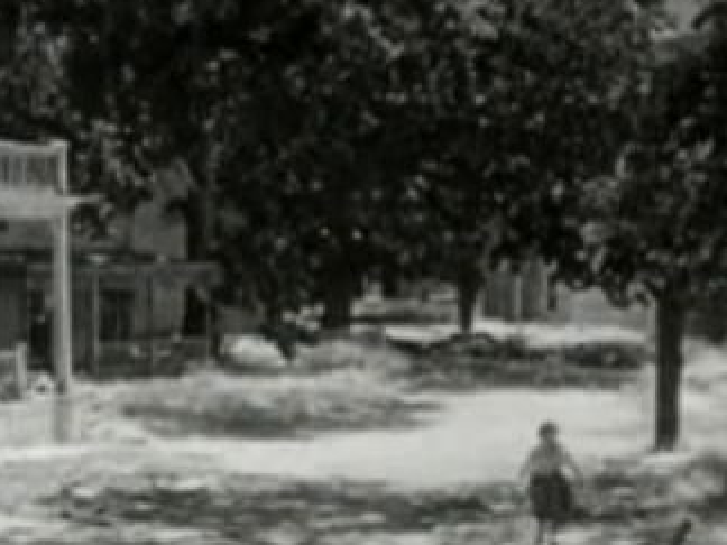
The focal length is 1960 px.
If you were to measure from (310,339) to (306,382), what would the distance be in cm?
807

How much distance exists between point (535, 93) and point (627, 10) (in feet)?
13.4

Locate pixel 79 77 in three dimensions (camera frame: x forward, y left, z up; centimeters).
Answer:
(1909, 272, 187)

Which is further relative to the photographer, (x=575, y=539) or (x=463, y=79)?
(x=463, y=79)

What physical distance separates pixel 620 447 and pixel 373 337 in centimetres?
2975

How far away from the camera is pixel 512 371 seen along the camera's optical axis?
5828 centimetres

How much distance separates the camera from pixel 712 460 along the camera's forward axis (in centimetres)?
3079

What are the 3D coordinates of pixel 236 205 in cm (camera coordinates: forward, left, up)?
(5790, 371, 196)

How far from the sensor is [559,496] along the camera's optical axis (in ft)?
68.4

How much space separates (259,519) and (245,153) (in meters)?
15.9

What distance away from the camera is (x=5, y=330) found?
4792 centimetres

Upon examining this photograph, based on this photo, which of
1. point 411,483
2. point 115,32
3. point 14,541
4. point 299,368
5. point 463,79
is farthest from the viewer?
point 299,368

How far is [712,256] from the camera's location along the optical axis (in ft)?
101

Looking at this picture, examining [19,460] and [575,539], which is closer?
[575,539]

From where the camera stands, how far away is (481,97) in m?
44.6

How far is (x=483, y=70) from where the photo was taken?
37.7m

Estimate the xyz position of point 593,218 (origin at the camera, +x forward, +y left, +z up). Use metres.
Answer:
(38.70, -4.54, 1.07)

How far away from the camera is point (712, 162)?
1146 inches

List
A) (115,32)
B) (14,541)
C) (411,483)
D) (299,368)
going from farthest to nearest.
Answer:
(299,368) → (411,483) → (14,541) → (115,32)

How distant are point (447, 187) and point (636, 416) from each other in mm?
10498

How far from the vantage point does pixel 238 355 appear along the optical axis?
57314 millimetres

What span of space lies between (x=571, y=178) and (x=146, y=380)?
453 inches
